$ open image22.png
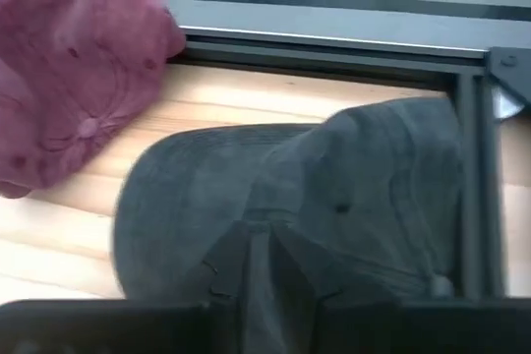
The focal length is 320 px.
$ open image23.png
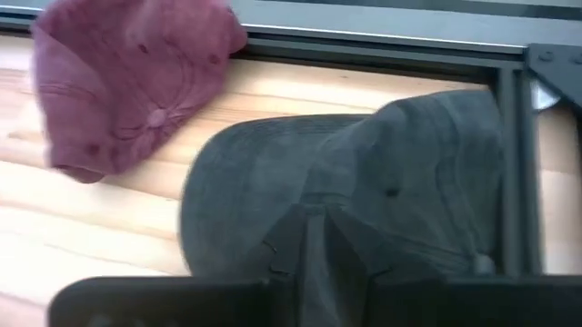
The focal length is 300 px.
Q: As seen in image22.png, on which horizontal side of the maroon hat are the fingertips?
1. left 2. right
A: 2
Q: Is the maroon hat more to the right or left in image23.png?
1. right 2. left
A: 2
